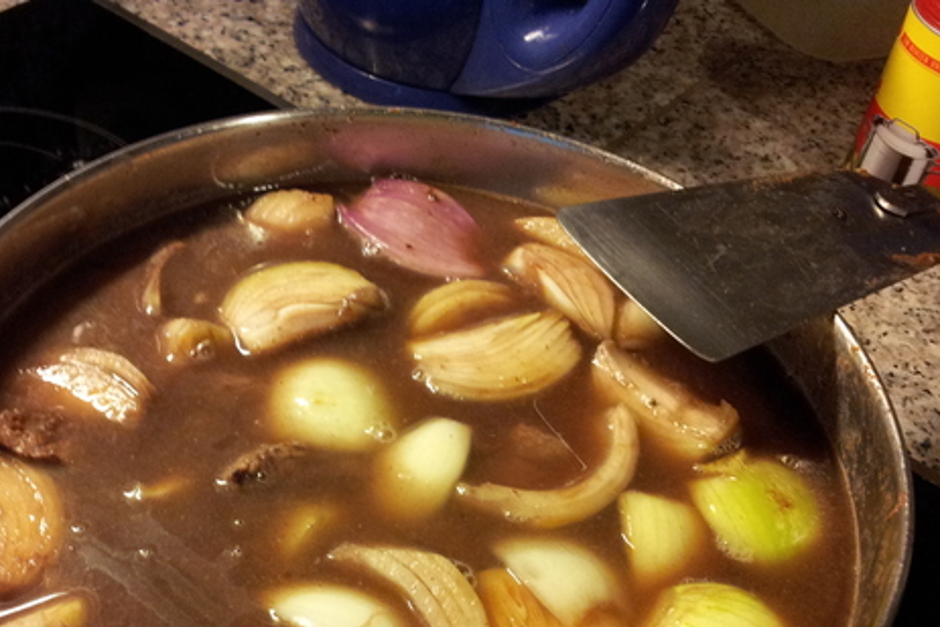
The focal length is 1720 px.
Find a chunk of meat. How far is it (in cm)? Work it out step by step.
Pixel: (260, 463)
Edge pixels: (216, 481), (305, 445)
Apparent size = sqrt((305 - 216)^2 + (481 - 445)^2) = 96 px
Real size ≈ 2.7 cm
Depth = focal length * real size / apparent size = 1720 * 2.7 / 96 = 48.4 cm
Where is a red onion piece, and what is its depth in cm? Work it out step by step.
Pixel: (417, 228)
Edge pixels: (342, 203), (484, 266)
Apparent size = sqrt((484 - 342)^2 + (266 - 203)^2) = 155 px
Real size ≈ 5.0 cm
Depth = focal length * real size / apparent size = 1720 * 5.0 / 155 = 55.5 cm
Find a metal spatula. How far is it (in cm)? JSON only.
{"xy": [762, 250], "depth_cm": 48.0}
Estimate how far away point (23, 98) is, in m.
0.618
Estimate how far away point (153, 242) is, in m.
0.549
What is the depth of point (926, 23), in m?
0.558
